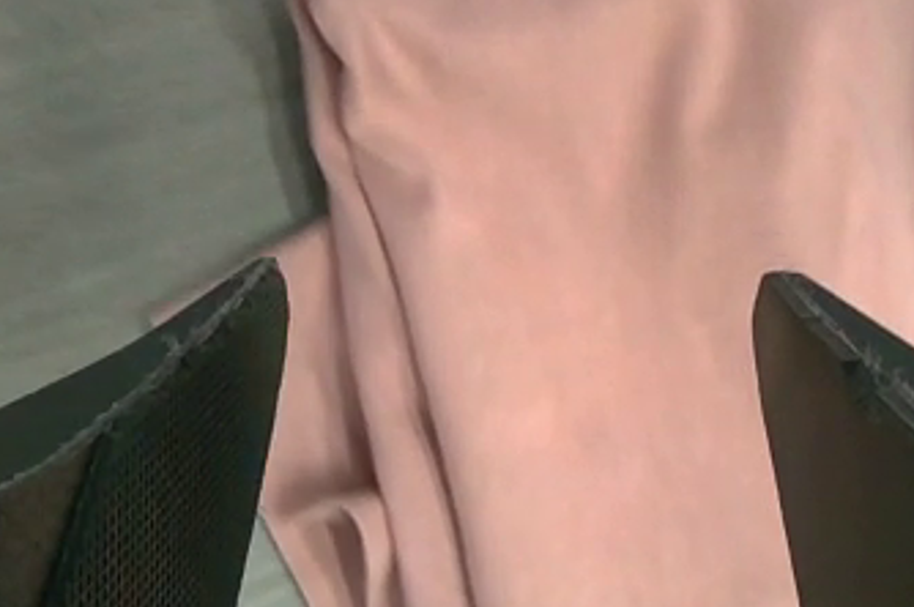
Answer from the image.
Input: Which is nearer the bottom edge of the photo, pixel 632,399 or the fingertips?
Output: Pixel 632,399.
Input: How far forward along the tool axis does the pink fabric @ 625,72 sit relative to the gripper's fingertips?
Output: 10.3 centimeters.
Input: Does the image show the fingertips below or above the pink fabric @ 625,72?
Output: Below.
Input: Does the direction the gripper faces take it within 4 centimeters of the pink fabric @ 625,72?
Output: No.
